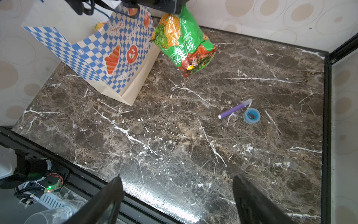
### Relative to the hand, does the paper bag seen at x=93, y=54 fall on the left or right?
left

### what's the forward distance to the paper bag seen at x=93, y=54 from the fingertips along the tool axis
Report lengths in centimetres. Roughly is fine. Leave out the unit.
23

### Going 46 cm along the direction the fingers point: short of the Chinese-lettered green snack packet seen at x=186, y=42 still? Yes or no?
No

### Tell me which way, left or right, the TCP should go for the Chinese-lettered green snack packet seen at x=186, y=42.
right

